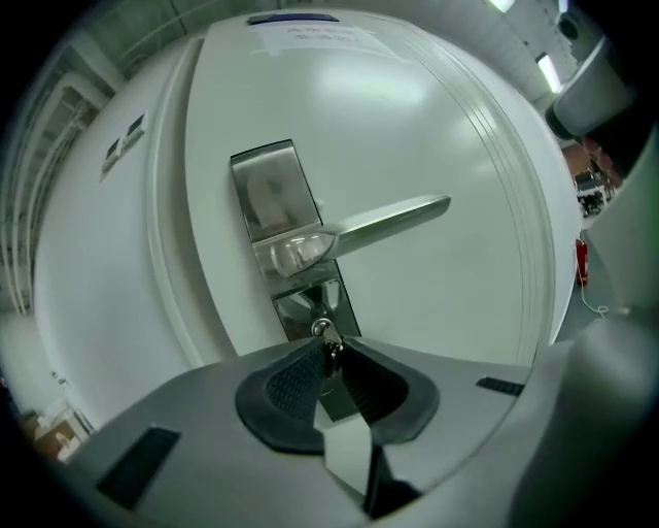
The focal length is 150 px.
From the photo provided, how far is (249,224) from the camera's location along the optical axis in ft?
0.420

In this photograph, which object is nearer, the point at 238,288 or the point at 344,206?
the point at 238,288

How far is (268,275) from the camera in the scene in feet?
0.417

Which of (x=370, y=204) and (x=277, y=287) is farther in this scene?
(x=370, y=204)

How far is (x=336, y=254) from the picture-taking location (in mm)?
93

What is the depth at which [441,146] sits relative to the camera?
0.618 feet

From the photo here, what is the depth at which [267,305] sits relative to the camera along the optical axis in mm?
135

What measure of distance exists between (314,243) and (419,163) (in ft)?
0.661

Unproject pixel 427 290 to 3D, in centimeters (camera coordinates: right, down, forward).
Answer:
(12.0, 3.6, 17.2)

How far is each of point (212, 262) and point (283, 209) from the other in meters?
0.086

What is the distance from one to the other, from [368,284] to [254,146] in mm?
194

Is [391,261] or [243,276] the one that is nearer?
[243,276]

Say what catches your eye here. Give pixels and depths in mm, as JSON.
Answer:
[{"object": "door lock", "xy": [315, 300], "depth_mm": 137}, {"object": "key", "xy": [324, 332], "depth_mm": 134}]

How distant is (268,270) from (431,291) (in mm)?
188

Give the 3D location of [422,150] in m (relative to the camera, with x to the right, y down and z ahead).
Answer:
(0.134, -0.162, 0.178)

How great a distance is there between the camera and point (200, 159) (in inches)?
4.98

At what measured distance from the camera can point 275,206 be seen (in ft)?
0.437

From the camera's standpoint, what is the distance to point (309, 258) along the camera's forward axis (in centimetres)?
8.7
